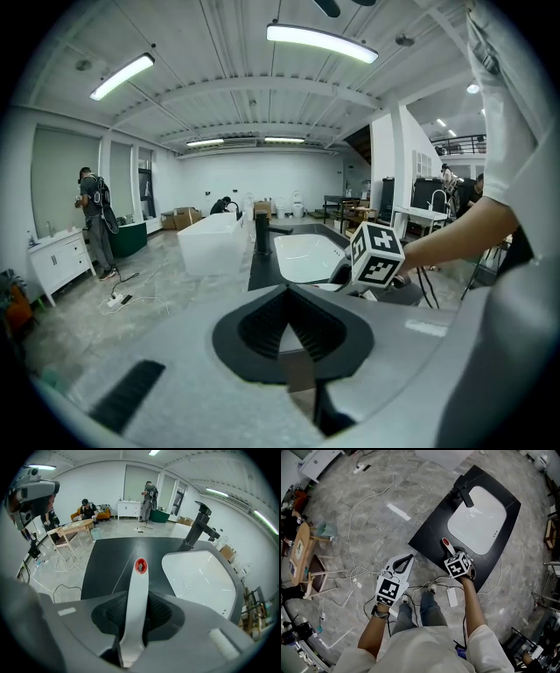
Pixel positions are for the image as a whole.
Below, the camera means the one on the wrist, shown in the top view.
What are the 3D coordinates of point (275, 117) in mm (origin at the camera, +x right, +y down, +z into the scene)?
(-228, -2737, 2941)

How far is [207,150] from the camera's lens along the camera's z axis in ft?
13.839

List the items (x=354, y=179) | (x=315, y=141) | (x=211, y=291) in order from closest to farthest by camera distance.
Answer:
(x=211, y=291) → (x=315, y=141) → (x=354, y=179)

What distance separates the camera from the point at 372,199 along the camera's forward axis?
2.821 meters

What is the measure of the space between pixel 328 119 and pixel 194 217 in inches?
193.00

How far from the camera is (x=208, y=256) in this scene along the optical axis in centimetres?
153.1

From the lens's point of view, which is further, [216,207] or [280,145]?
[280,145]

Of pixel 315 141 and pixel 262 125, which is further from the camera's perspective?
pixel 315 141

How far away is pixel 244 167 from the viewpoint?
4.797 metres

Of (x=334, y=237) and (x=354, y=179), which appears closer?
(x=334, y=237)

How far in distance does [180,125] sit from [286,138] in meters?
3.063

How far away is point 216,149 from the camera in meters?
4.205

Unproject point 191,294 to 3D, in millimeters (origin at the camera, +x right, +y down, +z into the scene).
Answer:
(-1035, 822, 1206)

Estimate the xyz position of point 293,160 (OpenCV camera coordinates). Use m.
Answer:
(0.383, -2.423, 4.937)

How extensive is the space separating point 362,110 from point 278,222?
12.893 feet

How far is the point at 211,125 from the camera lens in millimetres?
2882

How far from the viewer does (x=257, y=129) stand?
322.0 cm

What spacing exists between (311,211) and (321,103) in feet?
12.868

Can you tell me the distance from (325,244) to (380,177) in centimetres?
311.4

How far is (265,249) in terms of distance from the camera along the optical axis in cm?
52.8

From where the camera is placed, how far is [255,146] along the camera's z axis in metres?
4.342

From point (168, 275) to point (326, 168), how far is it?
581.5 centimetres

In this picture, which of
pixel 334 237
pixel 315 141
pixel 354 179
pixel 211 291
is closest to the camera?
pixel 334 237
